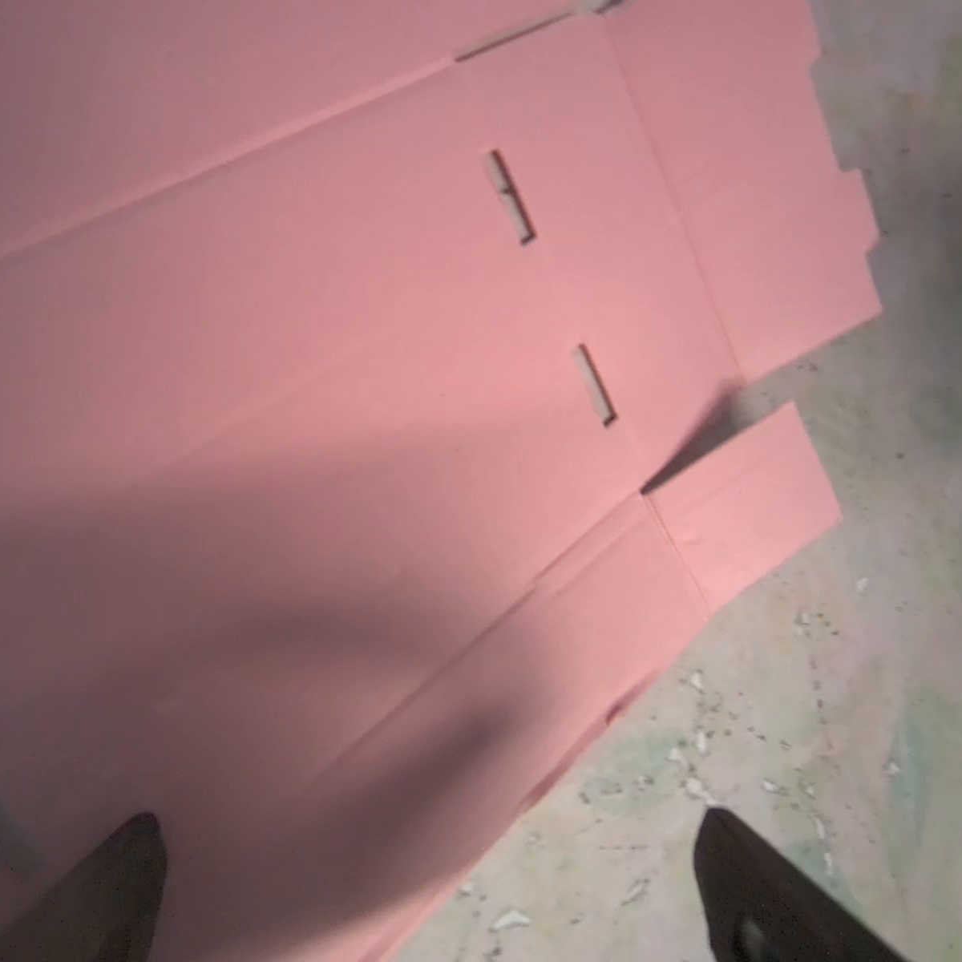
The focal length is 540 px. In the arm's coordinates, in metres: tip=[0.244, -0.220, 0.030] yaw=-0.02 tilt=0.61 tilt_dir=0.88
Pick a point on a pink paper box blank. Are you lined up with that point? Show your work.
Pink paper box blank: at (260, 375)
Going straight down, the gripper lands at: (377, 782)
Error right in the image ≈ -0.025 m
Error up in the image ≈ 0.078 m
Image right, in the arm's axes = (cos(yaw), sin(yaw)) = (cos(-0.02), sin(-0.02)) = (1.000, -0.020)
Image up, in the arm's axes = (-sin(yaw), cos(yaw)) = (0.020, 1.000)
Move = error right * image right + error up * image up = -0.025 * (1.000, -0.020) + 0.078 * (0.020, 1.000) = (-0.023, 0.079) m
Target = tip + move = (0.244, -0.220) + (-0.023, 0.079) = (0.221, -0.141) m
Length of the move = sqrt((-0.023)^2 + 0.079^2) = 0.082 m
Lined up (within 0.02 m)? 0.082 >= 0.02, so no
